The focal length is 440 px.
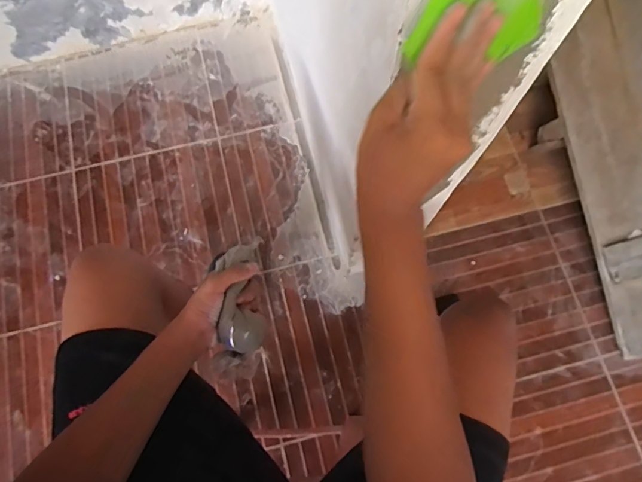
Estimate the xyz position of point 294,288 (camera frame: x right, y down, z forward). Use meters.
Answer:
(-0.065, 0.117, 1.072)

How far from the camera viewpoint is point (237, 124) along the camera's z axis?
1.203 m

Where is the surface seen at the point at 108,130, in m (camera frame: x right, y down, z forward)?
(-0.579, -0.300, 1.186)

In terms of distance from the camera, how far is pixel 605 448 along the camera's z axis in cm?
100.7

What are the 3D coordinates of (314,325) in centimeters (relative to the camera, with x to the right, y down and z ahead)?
(-1.7, 20.4, 104.8)

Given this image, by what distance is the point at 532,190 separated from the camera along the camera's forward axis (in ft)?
3.874

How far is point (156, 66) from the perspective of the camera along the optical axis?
1236mm

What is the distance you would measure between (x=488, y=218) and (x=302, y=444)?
733 mm

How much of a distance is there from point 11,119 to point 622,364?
170.3 cm

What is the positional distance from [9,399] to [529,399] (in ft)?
4.004

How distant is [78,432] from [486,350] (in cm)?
46.0

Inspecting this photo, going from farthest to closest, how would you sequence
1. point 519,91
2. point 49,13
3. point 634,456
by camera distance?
point 49,13 → point 634,456 → point 519,91

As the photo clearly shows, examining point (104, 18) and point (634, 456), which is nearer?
point (634, 456)

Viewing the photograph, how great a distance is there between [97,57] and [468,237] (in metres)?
1.164

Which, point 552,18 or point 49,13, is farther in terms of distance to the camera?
point 49,13

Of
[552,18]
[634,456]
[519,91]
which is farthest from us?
[634,456]

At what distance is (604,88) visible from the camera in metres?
1.020

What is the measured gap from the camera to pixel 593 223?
1.036 m

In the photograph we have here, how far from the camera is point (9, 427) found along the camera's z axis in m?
0.998

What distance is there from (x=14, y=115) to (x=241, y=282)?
1.073m

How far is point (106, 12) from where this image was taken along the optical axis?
117.6 centimetres

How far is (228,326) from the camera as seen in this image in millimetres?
528
